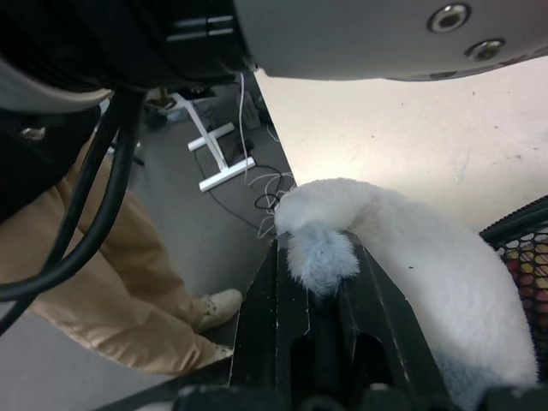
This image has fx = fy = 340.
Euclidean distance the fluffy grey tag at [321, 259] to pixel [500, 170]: 151 millimetres
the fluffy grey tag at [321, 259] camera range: 74 millimetres
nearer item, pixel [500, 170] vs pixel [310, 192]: Pixel [310, 192]
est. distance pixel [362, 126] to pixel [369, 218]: 154 millimetres
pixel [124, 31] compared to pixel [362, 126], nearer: Pixel [124, 31]
